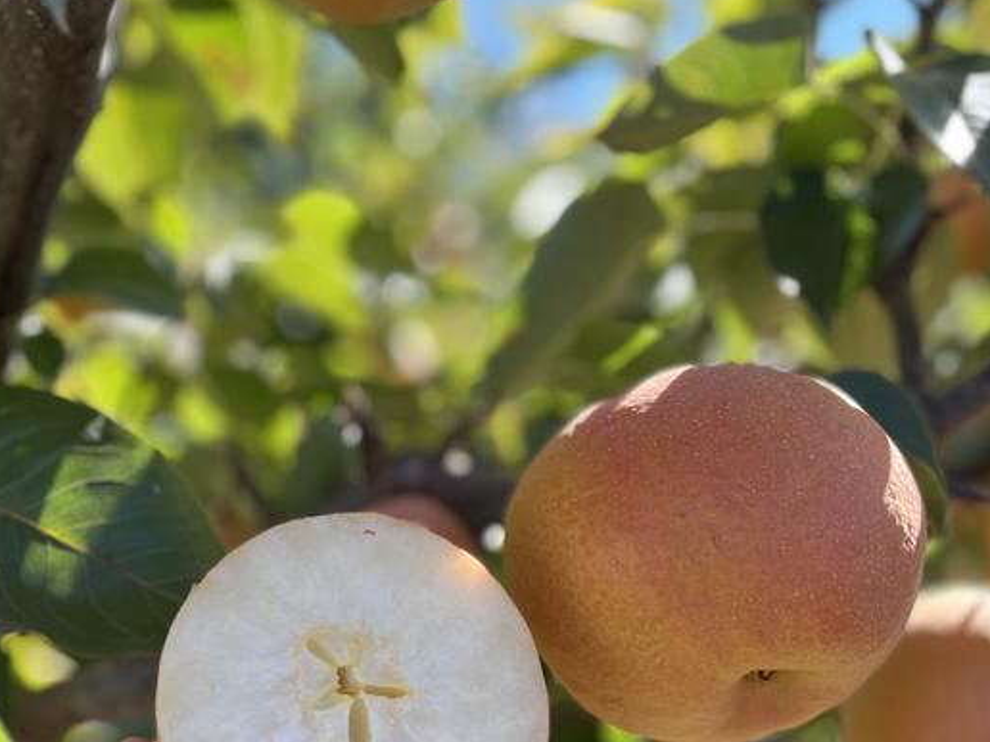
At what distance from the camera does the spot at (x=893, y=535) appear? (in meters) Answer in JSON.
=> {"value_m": 0.551}
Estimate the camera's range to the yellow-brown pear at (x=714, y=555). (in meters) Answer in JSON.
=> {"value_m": 0.546}
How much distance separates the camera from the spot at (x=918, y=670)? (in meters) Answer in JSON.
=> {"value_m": 0.692}
